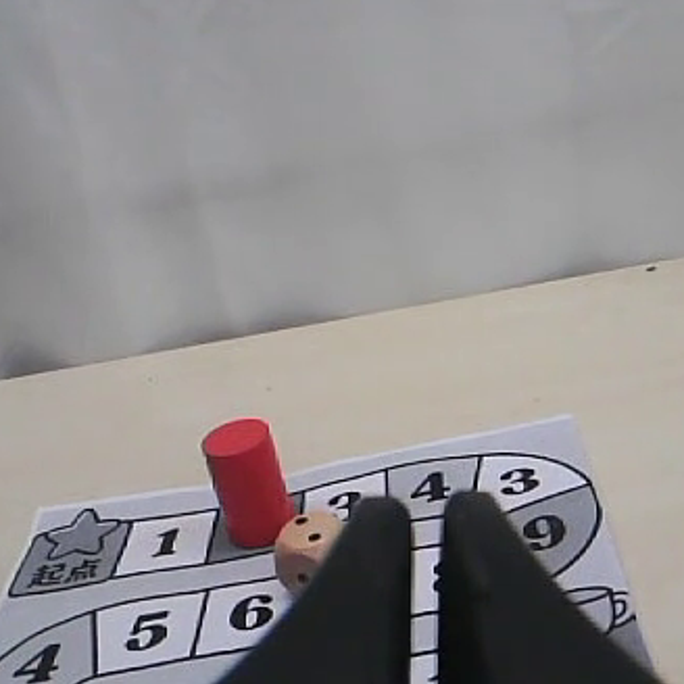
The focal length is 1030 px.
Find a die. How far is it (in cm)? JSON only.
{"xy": [307, 536], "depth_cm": 45.4}
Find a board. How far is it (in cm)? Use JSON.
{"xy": [132, 601], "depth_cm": 48.5}
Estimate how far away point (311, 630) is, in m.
0.08
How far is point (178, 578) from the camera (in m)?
0.49
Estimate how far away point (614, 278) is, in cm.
71.5
